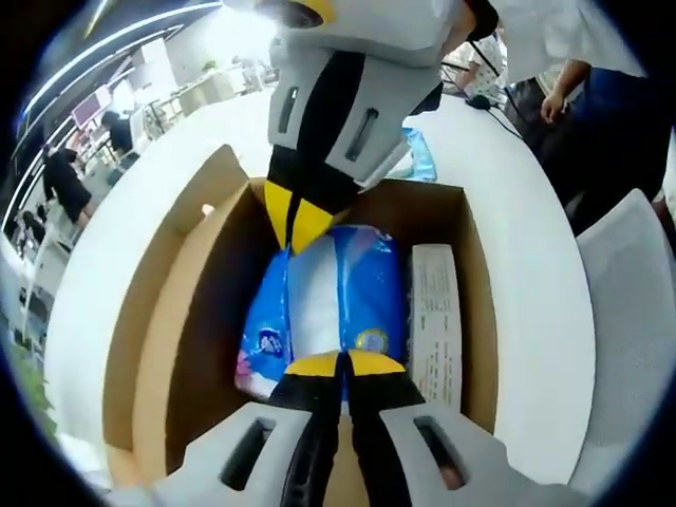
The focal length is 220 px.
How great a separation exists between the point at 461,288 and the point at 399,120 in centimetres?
10.3

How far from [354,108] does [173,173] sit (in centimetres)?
46.8

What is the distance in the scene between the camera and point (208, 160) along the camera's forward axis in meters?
0.148

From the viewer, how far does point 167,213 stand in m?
0.199

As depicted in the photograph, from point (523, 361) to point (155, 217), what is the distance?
0.534 m

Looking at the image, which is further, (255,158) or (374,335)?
(255,158)

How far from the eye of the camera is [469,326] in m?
0.107

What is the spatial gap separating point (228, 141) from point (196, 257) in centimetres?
38.4

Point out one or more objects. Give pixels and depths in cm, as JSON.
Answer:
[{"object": "open shoe box", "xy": [207, 318], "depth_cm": 10.8}, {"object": "blue soft pack", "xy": [333, 301], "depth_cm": 13.8}]

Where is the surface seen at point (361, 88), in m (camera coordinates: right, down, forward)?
(0.007, -0.071, 0.078)

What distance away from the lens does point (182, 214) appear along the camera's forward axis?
199 millimetres

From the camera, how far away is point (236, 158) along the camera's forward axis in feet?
0.473

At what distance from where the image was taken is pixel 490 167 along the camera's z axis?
0.931 feet

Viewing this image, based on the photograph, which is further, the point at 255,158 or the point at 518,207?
the point at 255,158

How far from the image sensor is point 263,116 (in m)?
0.441

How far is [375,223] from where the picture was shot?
163mm

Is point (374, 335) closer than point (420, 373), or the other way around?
point (420, 373)

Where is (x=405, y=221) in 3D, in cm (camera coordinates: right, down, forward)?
(4.2, -2.2, 15.6)
